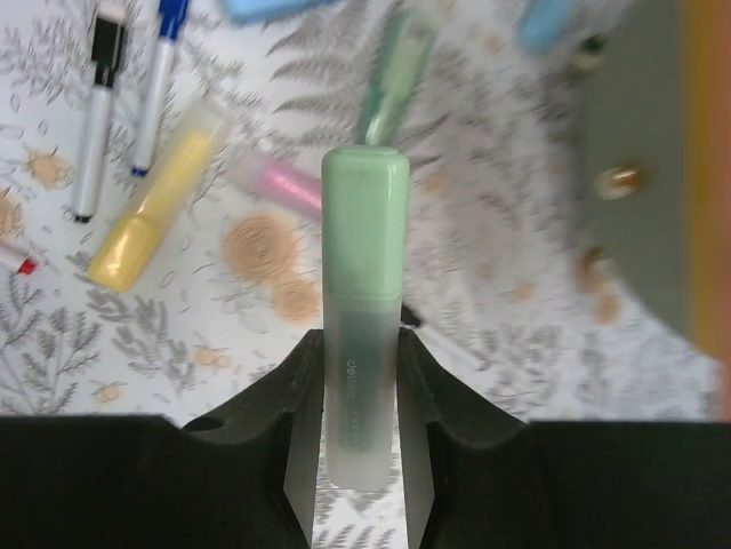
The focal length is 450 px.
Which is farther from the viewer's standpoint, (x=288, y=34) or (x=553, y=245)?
(x=553, y=245)

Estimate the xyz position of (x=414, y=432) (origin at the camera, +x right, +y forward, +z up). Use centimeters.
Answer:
(0.9, 8.7, -3.0)

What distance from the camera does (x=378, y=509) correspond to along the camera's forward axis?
36.3cm

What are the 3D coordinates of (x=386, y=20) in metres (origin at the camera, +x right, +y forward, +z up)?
(0.012, 0.266, 0.155)

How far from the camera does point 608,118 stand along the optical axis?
28.2 centimetres

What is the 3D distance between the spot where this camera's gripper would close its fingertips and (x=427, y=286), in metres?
0.18

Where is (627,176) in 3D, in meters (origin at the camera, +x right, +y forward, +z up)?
(0.159, 0.271, 0.063)

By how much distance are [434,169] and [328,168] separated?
193 mm

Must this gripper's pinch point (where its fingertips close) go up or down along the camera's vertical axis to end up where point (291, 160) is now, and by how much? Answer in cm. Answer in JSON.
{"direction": "up", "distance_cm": 9.1}

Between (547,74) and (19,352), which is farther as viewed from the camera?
(547,74)

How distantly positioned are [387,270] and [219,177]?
0.17m

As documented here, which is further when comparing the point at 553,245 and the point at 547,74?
the point at 553,245

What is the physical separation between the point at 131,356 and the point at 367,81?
221 mm

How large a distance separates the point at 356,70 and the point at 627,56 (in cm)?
16.1

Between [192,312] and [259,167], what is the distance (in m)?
0.10

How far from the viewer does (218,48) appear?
0.24m

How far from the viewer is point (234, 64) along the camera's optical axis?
0.814 feet

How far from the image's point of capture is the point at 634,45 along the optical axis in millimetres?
258

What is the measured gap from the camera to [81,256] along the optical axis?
25.1 centimetres

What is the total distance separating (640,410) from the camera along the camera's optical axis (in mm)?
427

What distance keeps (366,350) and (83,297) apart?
0.20 m

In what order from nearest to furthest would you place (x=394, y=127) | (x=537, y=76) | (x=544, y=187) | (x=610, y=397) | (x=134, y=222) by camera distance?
(x=134, y=222) < (x=394, y=127) < (x=537, y=76) < (x=544, y=187) < (x=610, y=397)

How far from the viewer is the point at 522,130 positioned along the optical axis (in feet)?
1.02

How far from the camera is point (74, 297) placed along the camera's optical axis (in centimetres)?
25.5

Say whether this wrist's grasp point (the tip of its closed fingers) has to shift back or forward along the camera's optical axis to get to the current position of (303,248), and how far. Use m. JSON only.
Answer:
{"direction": "forward", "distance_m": 0.138}

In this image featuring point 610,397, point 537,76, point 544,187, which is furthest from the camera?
point 610,397

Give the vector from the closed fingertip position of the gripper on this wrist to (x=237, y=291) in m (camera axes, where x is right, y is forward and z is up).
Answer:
(-0.080, 0.133, 0.012)
